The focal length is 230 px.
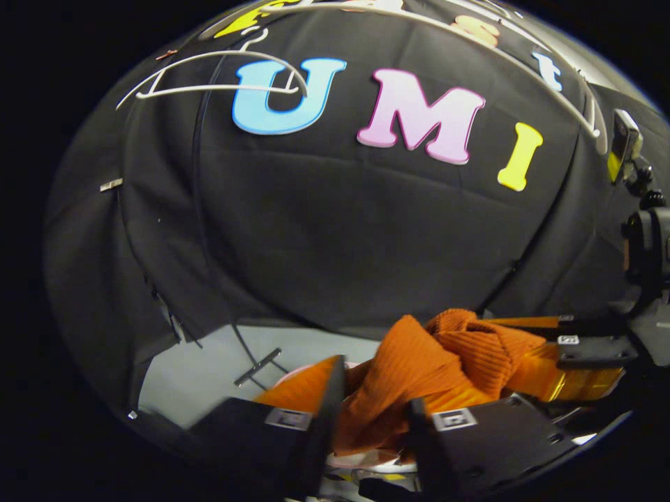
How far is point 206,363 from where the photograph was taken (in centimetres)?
86.9

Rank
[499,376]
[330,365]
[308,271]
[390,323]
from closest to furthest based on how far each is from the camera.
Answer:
[499,376] < [330,365] < [308,271] < [390,323]

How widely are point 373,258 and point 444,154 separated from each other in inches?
16.63

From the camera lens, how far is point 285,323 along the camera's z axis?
38.78 inches

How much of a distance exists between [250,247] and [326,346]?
646 millimetres

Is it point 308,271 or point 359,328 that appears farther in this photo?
point 359,328

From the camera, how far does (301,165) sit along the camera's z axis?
0.541m

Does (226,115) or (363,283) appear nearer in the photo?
(226,115)

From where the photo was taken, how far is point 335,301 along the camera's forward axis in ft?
2.802

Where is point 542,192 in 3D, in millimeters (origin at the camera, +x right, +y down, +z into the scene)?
(680, -233, 479)

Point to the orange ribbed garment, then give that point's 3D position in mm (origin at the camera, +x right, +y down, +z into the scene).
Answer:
(416,376), at (35, 66, 82)

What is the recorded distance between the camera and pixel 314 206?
2.009ft

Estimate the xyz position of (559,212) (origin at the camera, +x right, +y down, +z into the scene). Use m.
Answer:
(0.774, -0.165, 0.471)

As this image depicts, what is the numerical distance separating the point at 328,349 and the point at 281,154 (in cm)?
94.5

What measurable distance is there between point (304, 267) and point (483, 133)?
0.740 metres

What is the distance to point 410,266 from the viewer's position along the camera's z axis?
28.32 inches

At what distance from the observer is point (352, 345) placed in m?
1.001

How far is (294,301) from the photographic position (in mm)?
873
